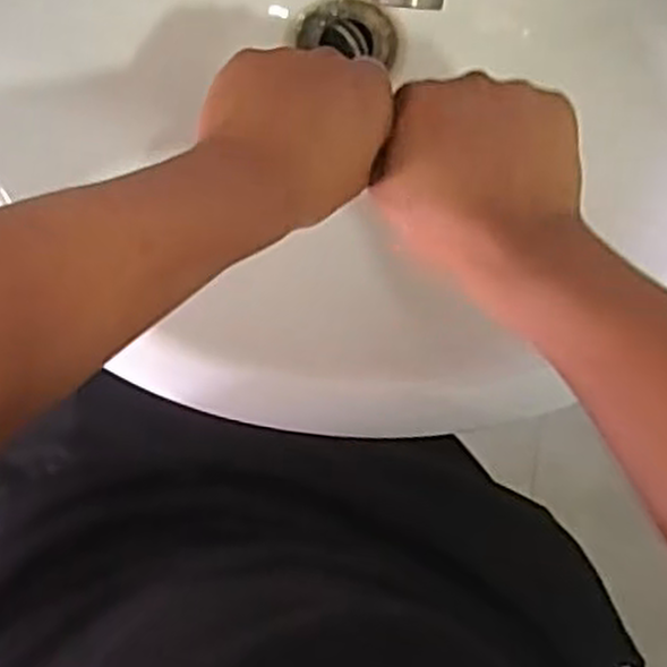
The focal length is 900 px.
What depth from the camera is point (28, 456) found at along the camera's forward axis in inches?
20.83

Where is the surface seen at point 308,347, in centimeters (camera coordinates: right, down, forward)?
(-1.8, 0.8, 58.0)

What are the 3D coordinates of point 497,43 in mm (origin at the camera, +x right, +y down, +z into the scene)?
(100, -180, 558)

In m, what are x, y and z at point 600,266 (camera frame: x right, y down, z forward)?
(0.113, -0.031, 0.412)

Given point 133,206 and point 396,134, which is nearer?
point 133,206

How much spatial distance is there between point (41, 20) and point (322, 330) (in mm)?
257

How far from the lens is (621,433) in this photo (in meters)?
0.38

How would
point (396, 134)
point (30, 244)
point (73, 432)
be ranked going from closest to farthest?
point (30, 244), point (396, 134), point (73, 432)

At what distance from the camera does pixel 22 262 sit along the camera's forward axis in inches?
10.99

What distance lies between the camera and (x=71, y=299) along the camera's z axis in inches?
11.42

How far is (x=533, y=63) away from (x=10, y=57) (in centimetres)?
31.3

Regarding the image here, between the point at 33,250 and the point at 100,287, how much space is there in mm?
27

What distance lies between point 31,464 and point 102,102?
227mm

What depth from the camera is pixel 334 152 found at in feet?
1.37

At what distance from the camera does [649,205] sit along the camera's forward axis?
1.783 feet

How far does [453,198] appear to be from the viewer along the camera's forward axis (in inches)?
17.13

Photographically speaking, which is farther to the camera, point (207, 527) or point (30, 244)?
point (207, 527)

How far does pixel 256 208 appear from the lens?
38.1 centimetres

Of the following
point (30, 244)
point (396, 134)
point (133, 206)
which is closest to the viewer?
point (30, 244)

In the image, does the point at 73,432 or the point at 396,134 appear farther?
the point at 73,432

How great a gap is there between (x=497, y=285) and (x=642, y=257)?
0.17m

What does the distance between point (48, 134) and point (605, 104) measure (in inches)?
13.06

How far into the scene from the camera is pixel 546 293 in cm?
40.0
